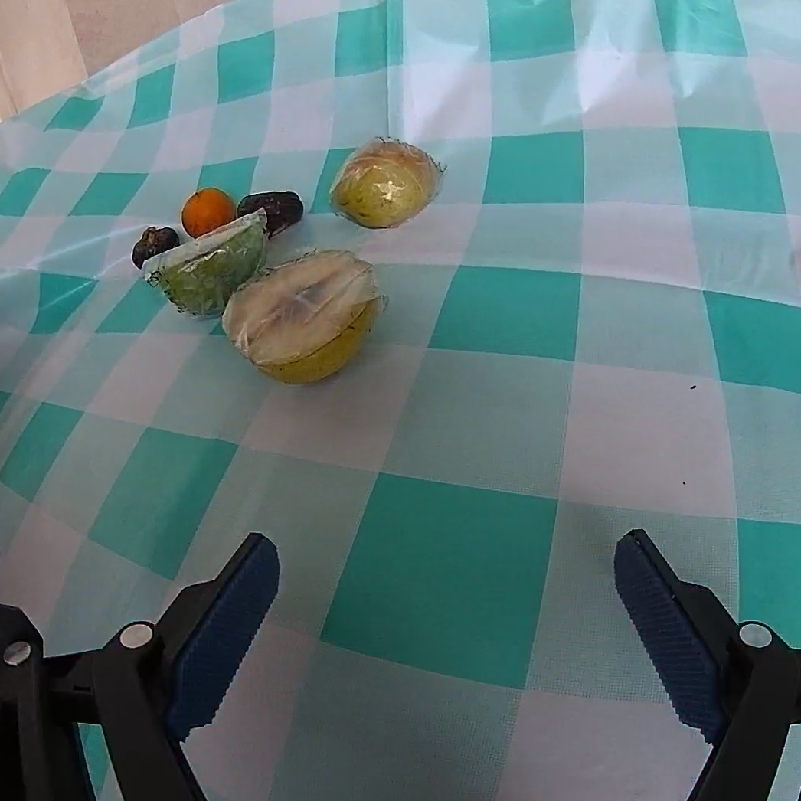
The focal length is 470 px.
[request] From the camera's view, is the claim 'the dark round fruit located at [154, 243] is not left of the wrapped yellow-green fruit located at [384, 182]' mistaken?
A: no
B: yes
[reply] B
[request] To close the gap between the dark round fruit located at [154, 243] and the wrapped yellow half fruit located at [303, 323] by moving only the dark round fruit located at [154, 243], which way should the arm slide it in the image, left or right?
A: left
B: right
[reply] B
[request] If this photo were flipped upside down, would the wrapped yellow half fruit located at [303, 323] appear above the wrapped yellow-green fruit located at [384, 182]?
A: yes
B: no
[reply] A
